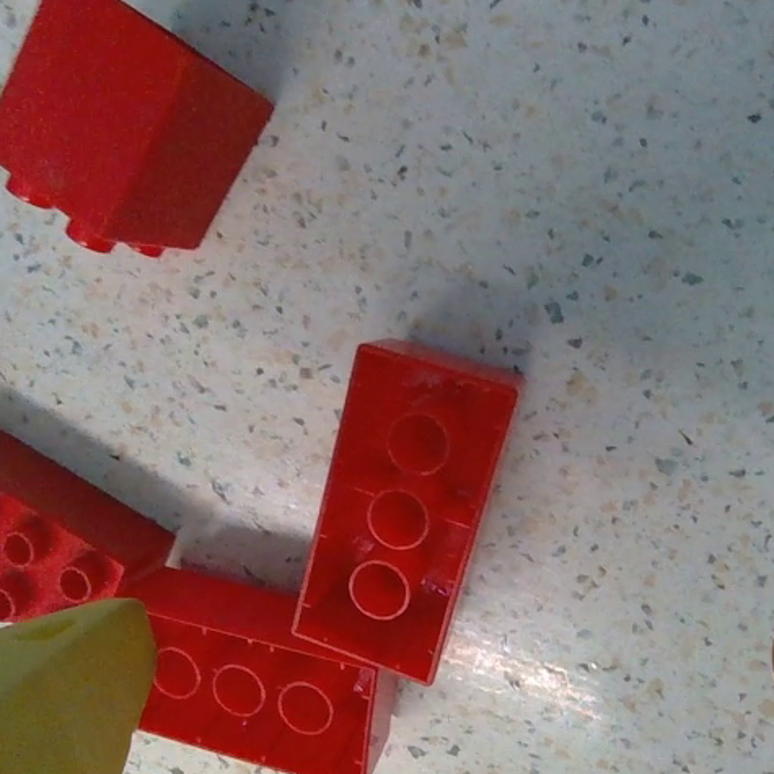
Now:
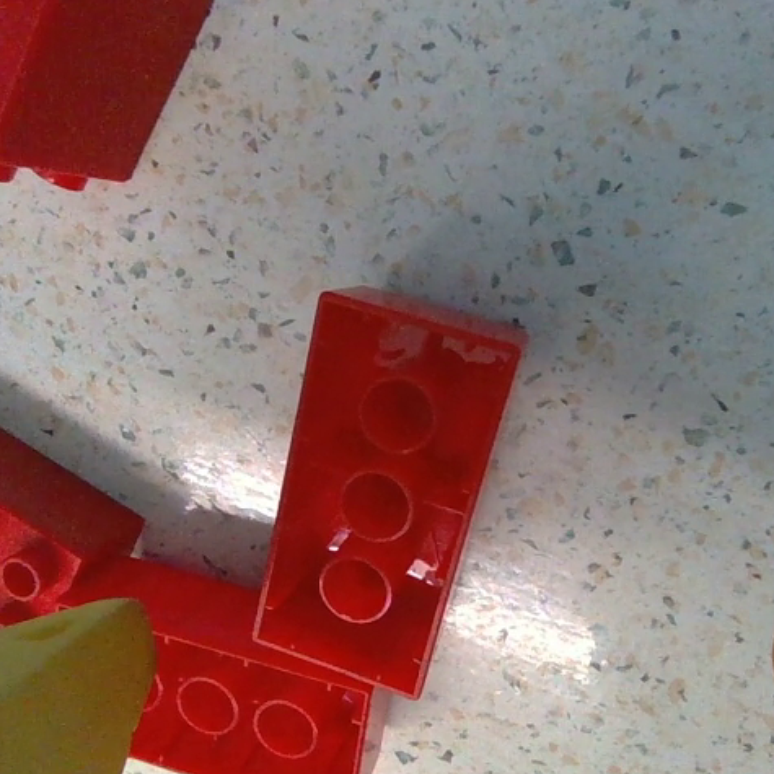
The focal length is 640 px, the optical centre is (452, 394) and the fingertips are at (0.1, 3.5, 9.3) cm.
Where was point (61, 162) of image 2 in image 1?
[148, 234]
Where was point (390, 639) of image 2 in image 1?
[408, 635]
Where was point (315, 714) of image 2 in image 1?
[330, 693]
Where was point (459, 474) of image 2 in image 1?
[467, 493]
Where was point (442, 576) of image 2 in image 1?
[452, 578]
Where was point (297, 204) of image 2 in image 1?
[336, 270]
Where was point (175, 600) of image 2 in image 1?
[216, 601]
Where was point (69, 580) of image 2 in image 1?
[115, 586]
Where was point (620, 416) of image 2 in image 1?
[602, 448]
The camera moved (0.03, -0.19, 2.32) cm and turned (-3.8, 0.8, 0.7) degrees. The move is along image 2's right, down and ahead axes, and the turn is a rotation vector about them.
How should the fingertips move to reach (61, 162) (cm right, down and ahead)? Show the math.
Match in image 1: (148, 234)
Lens distortion: small
Corrected for the turn = (148, 234) rotated by (3.8, -0.8, -0.7) degrees = (129, 191)
Disparity in x = 129 - 61 = 68 px
Pixels from centre = 129 - 452 = -323 px
Depth = (focal length * move right - pixels from centre * move ahead) / disparity = (640 * 0.03 - (-323) * 2.32) / 68 = (19.2 - (-749.36)) / 68 = 768.56 / 68 = 11.3 cm
Right of the camera = (x - centre x) * depth / focal length = (61 - 452) * 11.3 / 640 = -6.9 cm
Down from the camera = (y - centre y) * depth / focal length = (162 - 394) * 11.3 / 640 = -4.1 cm
From the fingertips = (right, down, depth) - fingertips = (-6.9, -4.1, 11.3) - (0.1, 3.5, 9.3) = (-7.0, -7.6, 2.0) cm
Between the fingers? no
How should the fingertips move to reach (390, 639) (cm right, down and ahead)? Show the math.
Match in image 1: (408, 635)
Lens distortion: small
Corrected for the turn = (408, 635) rotated by (3.8, -0.8, -0.7) degrees = (403, 588)
Disparity in y = 588 - 639 = -51 px
Pixels from centre = 588 - 394 = 194 px
Depth = (focal length * move down - pixels from centre * move ahead) / disparity = (640 * (-0.19) - 194 * 2.32) / (-51) = (-121.6 - 450.08) / (-51) = -571.68 / (-51) = 11.2 cm
Right of the camera = (x - centre x) * depth / focal length = (390 - 452) * 11.2 / 640 = -1.1 cm
Down from the camera = (y - centre y) * depth / focal length = (639 - 394) * 11.2 / 640 = 4.3 cm
From the fingertips = (right, down, depth) - fingertips = (-1.1, 4.3, 11.2) - (0.1, 3.5, 9.3) = (-1.2, 0.8, 1.9) cm
Between the fingers? maybe
